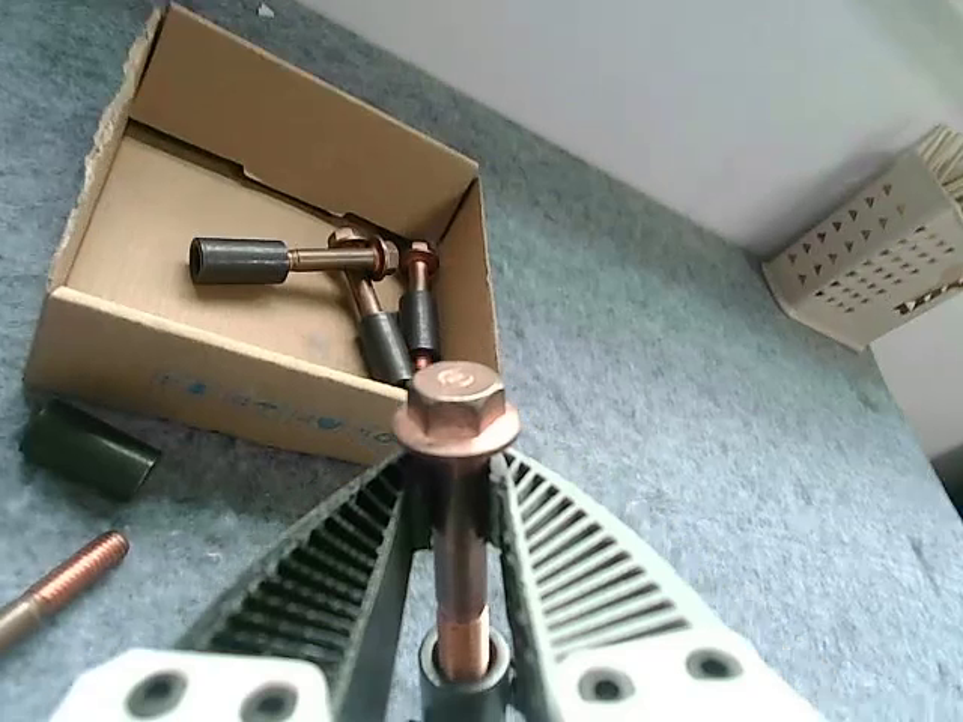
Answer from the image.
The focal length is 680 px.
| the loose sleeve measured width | 2 centimetres. |
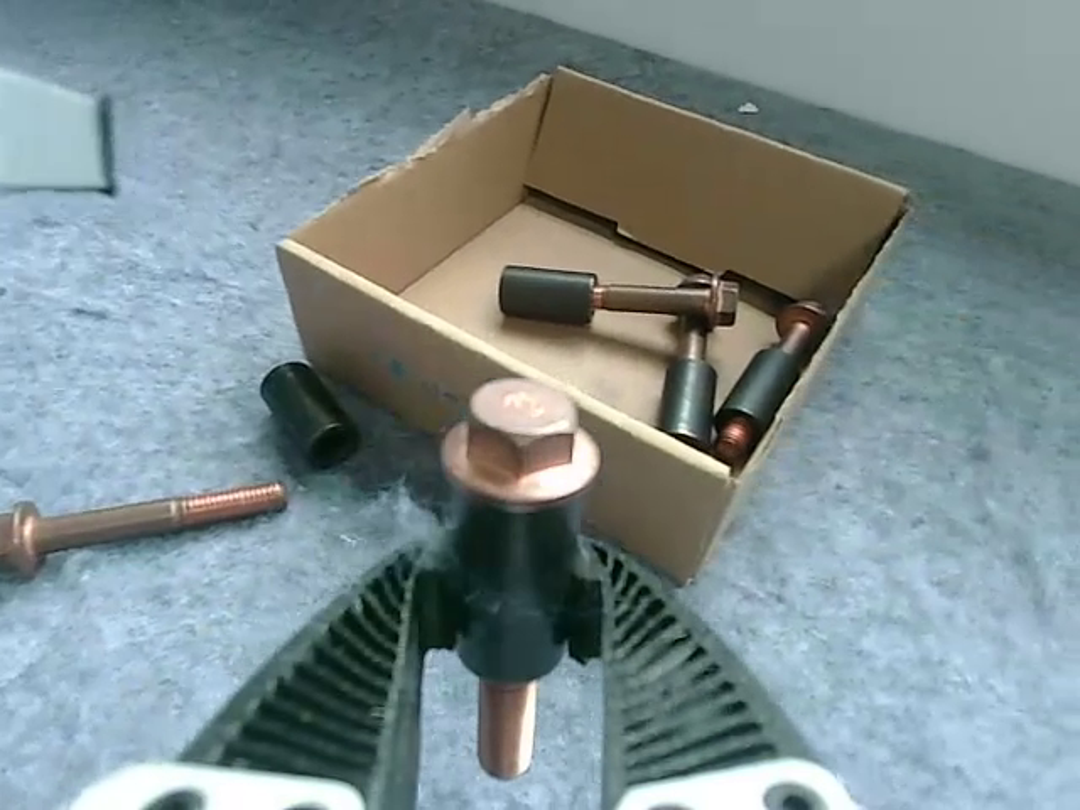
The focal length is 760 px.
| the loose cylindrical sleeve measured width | 2 centimetres. |
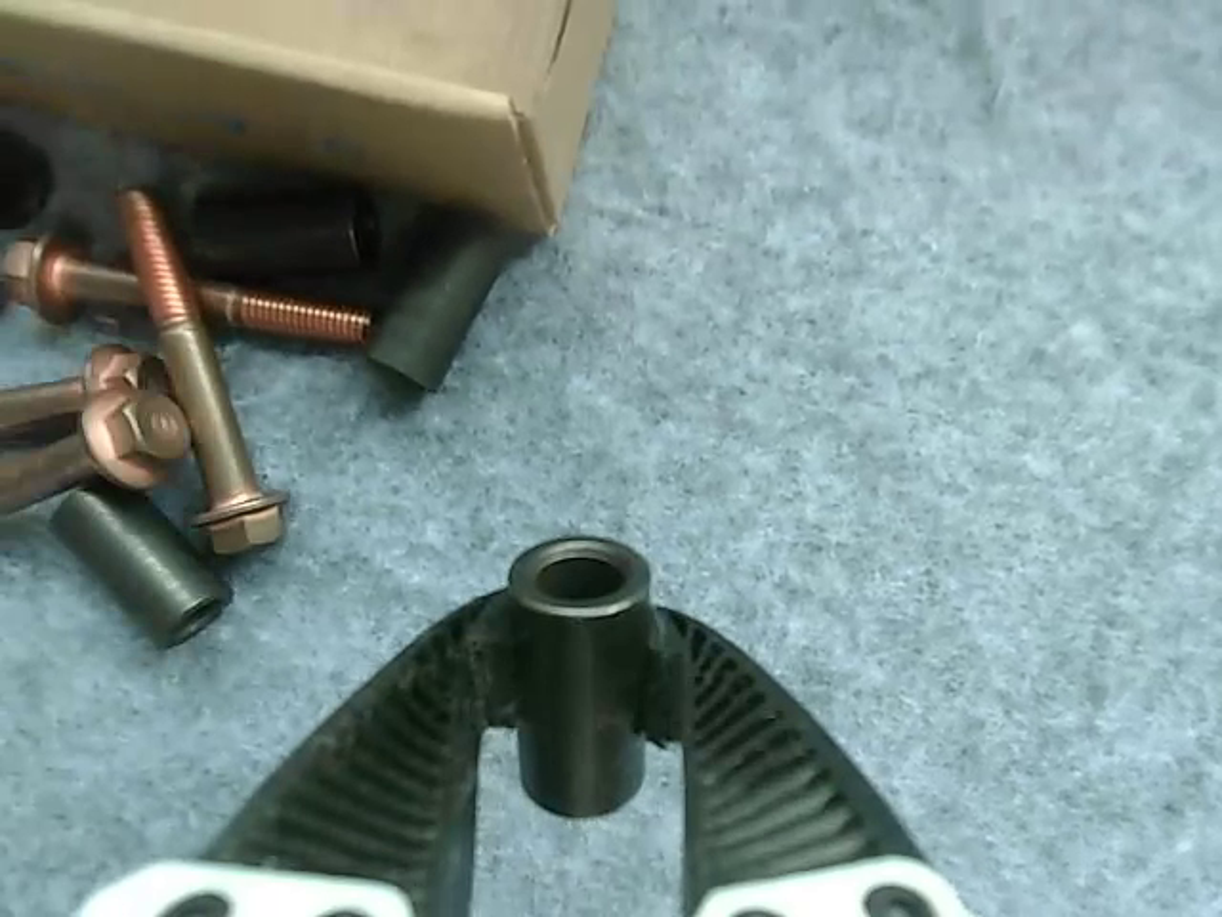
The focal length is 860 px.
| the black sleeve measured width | 2 centimetres. |
